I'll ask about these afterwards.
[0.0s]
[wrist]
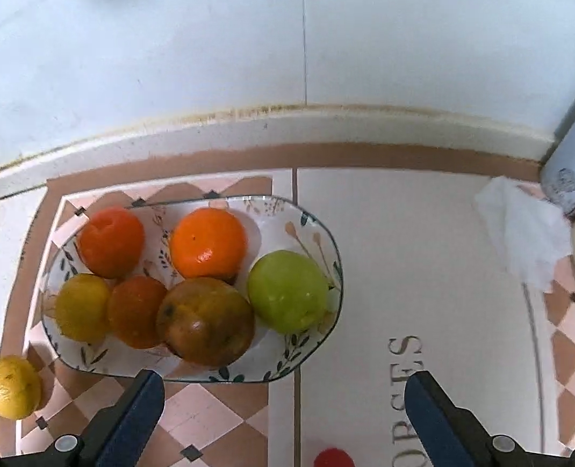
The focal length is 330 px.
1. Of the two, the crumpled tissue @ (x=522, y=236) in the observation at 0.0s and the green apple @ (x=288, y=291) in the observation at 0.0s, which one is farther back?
The crumpled tissue.
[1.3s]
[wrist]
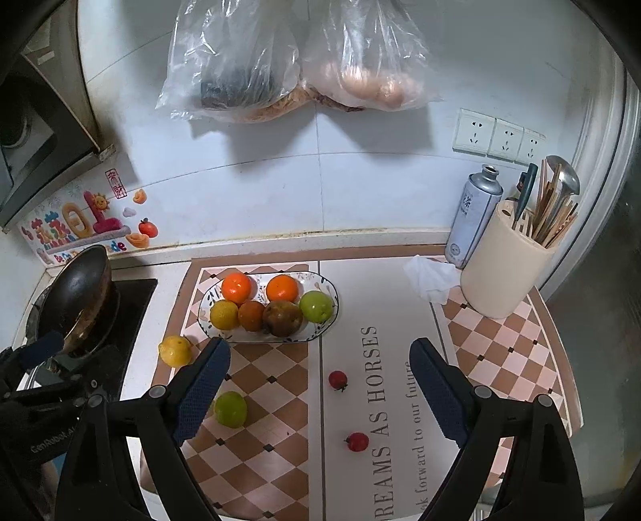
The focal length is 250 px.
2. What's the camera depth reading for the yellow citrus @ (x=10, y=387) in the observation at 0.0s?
18.8 centimeters.
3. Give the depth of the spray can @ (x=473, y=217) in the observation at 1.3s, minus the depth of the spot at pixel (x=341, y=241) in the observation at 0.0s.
12.7 centimeters.
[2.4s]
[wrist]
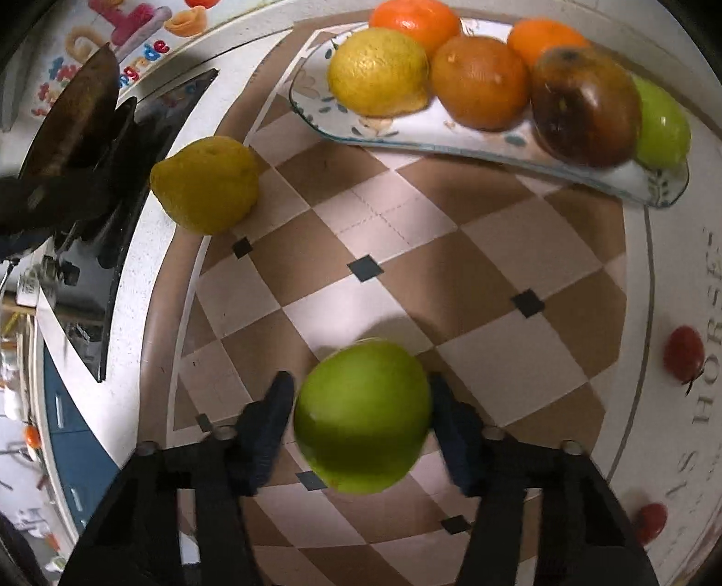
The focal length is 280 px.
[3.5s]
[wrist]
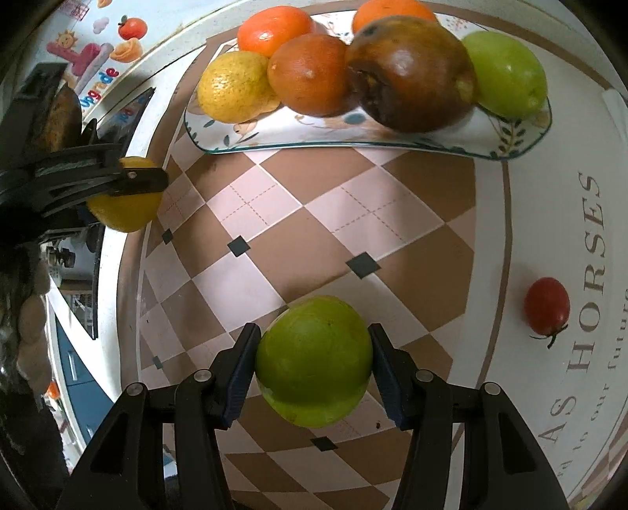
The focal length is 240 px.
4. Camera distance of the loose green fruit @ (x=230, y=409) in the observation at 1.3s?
31.0 centimeters.
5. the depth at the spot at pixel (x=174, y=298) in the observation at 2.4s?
18.1 centimeters.
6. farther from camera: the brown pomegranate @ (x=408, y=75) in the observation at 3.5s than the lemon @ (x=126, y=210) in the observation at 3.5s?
No.
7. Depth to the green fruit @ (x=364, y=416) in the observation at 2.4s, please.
8.7 centimeters.
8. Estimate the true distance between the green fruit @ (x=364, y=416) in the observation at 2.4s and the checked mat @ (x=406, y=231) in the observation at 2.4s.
9.2 centimeters.
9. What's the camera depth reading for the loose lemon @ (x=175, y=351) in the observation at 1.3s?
36.7 centimeters.
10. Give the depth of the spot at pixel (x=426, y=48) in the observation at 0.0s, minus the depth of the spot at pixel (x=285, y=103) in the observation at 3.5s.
13.5 centimeters.
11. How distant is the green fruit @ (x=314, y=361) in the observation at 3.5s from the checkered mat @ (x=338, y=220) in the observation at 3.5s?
8.1 centimeters.
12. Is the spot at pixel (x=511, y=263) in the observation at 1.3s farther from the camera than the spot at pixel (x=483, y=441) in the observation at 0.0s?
Yes.
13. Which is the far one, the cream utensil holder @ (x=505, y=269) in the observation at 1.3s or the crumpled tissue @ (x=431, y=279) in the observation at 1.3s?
The crumpled tissue.
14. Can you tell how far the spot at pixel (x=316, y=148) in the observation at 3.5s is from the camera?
14.4 centimeters.
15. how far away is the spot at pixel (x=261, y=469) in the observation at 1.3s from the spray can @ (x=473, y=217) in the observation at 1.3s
59.2 centimeters.
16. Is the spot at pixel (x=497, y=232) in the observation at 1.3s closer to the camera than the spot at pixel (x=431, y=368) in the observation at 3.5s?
No.
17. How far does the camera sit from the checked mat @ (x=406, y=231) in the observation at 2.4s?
14.1 centimeters.
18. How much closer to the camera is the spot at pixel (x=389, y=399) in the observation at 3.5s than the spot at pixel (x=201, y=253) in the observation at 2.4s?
10.5 centimeters.
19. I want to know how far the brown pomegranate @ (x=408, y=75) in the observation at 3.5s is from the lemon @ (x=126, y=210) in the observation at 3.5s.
19.0 centimeters.
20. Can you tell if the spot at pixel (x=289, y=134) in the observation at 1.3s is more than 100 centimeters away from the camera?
No.
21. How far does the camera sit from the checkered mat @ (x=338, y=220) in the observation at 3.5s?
13.7 centimeters.
